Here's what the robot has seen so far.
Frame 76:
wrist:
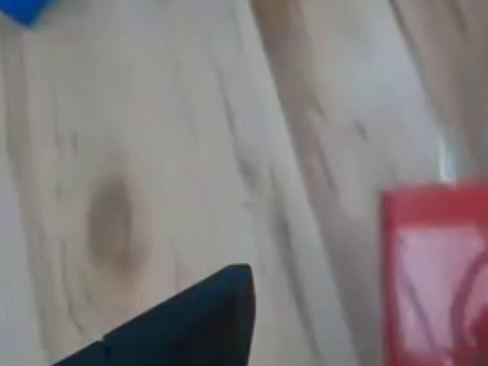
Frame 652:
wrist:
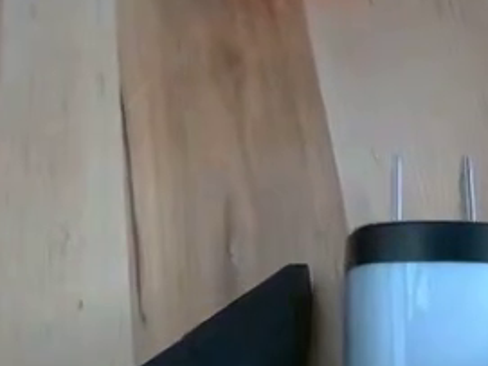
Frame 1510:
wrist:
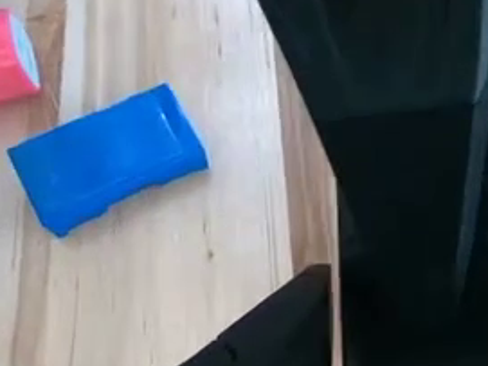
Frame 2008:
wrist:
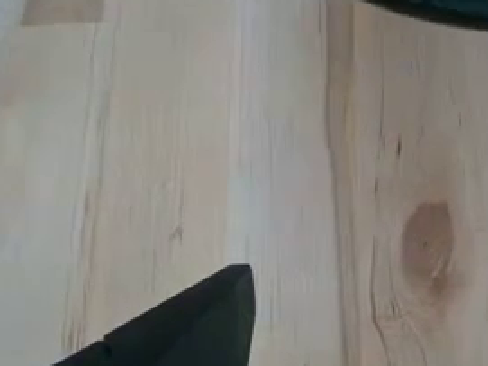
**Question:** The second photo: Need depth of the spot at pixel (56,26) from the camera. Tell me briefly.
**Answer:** That's 0.152 m.

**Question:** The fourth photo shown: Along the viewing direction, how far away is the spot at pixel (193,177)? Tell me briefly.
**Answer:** 0.210 m from the camera.

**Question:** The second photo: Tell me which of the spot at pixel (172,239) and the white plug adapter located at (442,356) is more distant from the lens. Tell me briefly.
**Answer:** The spot at pixel (172,239).

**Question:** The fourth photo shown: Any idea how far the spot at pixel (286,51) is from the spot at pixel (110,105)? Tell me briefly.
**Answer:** I'd say 0.066 m.

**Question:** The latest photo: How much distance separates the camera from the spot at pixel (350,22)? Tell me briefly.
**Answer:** Looks like 0.212 m.

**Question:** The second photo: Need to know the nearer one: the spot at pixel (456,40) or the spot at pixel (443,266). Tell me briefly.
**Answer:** Looks like the spot at pixel (443,266).

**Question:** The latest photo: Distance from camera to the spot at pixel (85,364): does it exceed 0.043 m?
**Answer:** Yes.

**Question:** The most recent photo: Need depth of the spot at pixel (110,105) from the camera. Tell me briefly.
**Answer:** Maybe 0.226 m.

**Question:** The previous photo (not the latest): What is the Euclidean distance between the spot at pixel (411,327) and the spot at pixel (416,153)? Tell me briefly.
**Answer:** Around 0.028 m, point to point.

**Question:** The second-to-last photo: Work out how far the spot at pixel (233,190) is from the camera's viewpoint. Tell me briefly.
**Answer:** 0.242 m, roughly.

